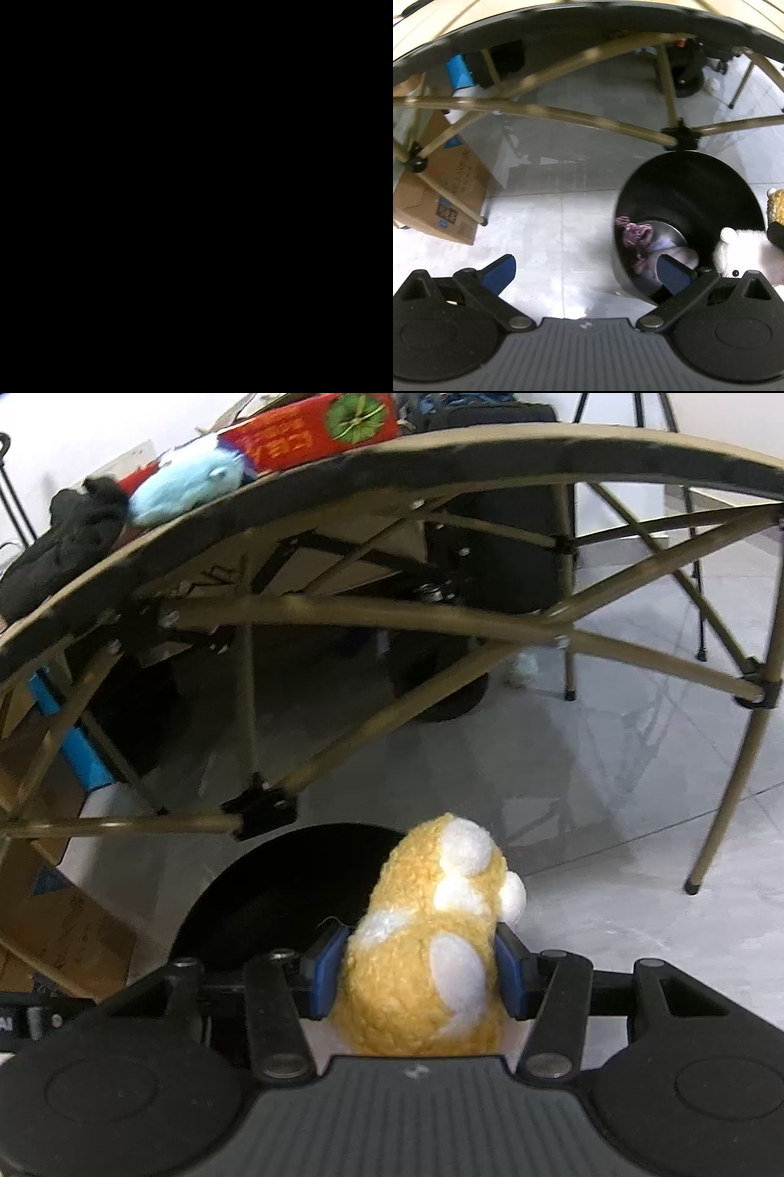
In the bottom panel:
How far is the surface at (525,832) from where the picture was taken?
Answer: Approximately 59.2 centimeters
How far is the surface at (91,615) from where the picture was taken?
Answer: Approximately 10.6 centimeters
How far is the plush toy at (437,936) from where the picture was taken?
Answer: Approximately 11.0 centimeters
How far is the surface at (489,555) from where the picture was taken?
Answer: Approximately 76.0 centimeters
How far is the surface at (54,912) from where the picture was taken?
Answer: Approximately 47.1 centimeters
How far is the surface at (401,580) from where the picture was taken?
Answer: Approximately 69.2 centimeters
